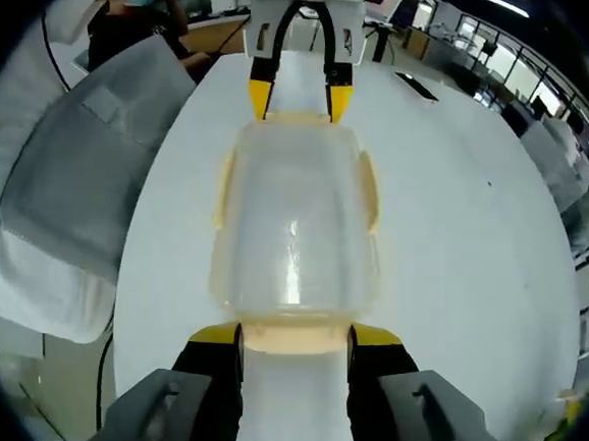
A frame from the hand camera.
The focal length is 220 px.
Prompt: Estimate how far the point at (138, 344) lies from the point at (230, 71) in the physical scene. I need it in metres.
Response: About 0.550 m

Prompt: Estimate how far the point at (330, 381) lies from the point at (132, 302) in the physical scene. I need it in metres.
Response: About 0.212 m

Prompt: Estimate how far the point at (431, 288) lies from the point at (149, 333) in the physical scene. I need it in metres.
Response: About 0.300 m

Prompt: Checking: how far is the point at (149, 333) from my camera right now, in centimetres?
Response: About 15.6 cm

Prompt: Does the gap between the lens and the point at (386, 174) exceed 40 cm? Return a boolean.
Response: False

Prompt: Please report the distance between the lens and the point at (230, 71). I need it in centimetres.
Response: About 41.1 cm

